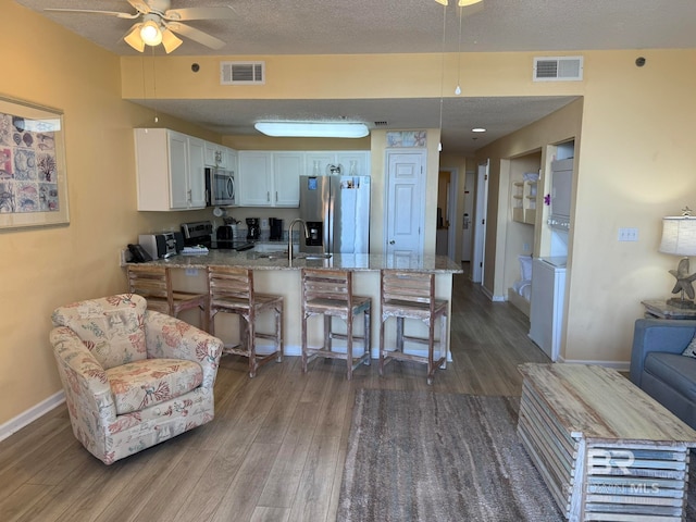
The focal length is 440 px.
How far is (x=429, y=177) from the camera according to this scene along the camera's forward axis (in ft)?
18.6

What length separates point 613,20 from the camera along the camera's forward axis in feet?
9.57

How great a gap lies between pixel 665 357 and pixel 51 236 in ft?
13.9

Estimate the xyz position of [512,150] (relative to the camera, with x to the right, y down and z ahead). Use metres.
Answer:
(2.13, -1.43, 5.68)

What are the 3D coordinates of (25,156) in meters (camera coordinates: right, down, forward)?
(-2.05, -0.67, 2.79)

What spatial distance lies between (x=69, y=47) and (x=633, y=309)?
4956mm

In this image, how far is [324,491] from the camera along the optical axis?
225 cm

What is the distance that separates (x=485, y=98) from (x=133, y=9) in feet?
8.87

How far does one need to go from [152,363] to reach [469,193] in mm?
7680

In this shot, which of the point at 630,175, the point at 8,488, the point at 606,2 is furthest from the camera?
the point at 630,175

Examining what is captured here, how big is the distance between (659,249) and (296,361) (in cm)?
317

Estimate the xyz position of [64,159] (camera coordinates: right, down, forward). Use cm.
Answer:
(-203, -73, 315)

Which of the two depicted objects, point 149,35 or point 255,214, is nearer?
point 149,35

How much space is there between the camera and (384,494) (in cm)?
223

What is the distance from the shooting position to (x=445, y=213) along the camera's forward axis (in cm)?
1005

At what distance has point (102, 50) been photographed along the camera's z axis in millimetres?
3586

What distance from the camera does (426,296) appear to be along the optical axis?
11.3ft

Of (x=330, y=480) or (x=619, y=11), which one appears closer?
(x=330, y=480)

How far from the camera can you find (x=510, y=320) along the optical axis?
217 inches

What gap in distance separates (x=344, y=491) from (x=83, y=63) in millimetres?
3531

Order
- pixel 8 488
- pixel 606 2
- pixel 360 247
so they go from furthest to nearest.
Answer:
pixel 360 247
pixel 606 2
pixel 8 488

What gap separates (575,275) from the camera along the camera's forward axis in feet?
12.5

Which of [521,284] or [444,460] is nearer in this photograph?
[444,460]
